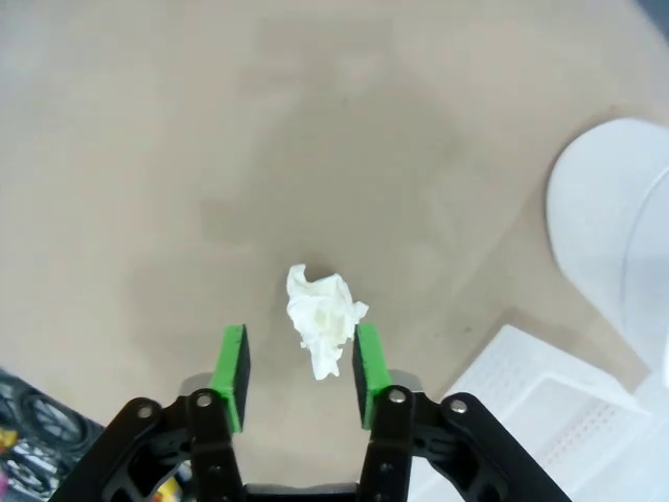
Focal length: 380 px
Which has the larger distance to the camera, the wad at 325,319 or the spot at pixel 377,394?
Options: the wad at 325,319 | the spot at pixel 377,394
the wad at 325,319
Please report the distance between the lens and the spot at pixel 172,51.
Options: 0.392 metres | 0.189 metres | 0.272 metres | 0.564 metres
0.189 metres
Is the spot at pixel 655,270 nearer to the camera than the spot at pixel 580,202, or the other way round?
Options: the spot at pixel 655,270 | the spot at pixel 580,202
the spot at pixel 655,270
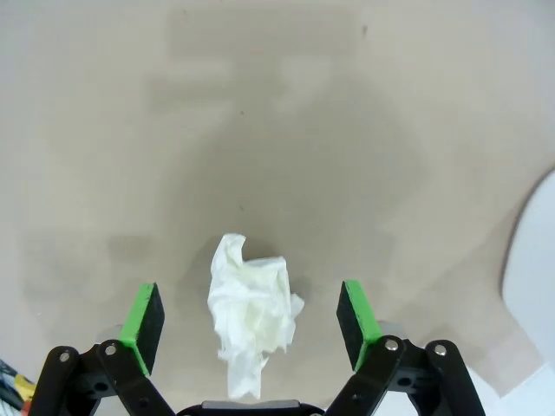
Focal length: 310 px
Which has the larger distance to the camera, the spot at pixel 417,48 or the spot at pixel 401,188?
Options: the spot at pixel 401,188 | the spot at pixel 417,48
the spot at pixel 401,188
Please report the distance between the lens and the crumpled paper at 249,312.
Options: 0.137 metres | 0.228 metres
0.137 metres
Is the spot at pixel 522,352 nearer to the camera than the spot at pixel 450,397, or the other way round?
Options: the spot at pixel 450,397 | the spot at pixel 522,352
the spot at pixel 450,397
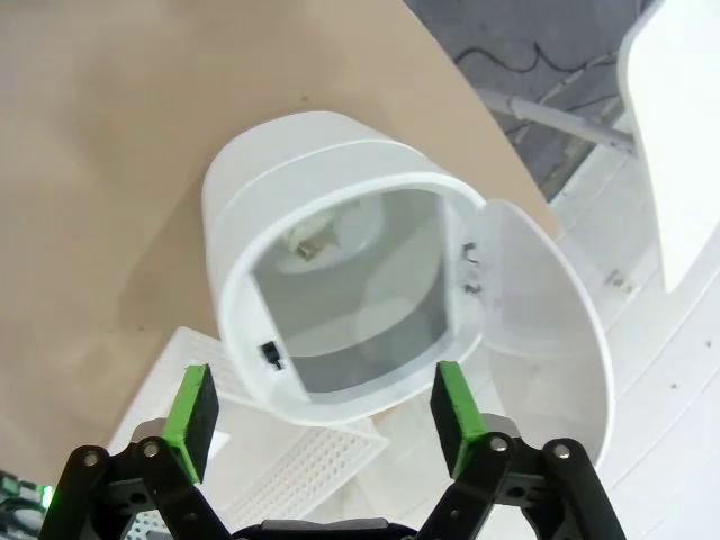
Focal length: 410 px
Which has the larger distance to the camera, the spot at pixel 154,446 or the basket at 282,474?
Options: the basket at 282,474 | the spot at pixel 154,446
the basket at 282,474
Please report the distance between the lens and the small crumpled paper wad at 306,239.
Options: 0.592 metres | 0.284 metres
0.284 metres
Is the round white bin at 339,225 nearer to the camera than the spot at pixel 460,440, or the other way round?
Options: the spot at pixel 460,440 | the round white bin at 339,225
the spot at pixel 460,440
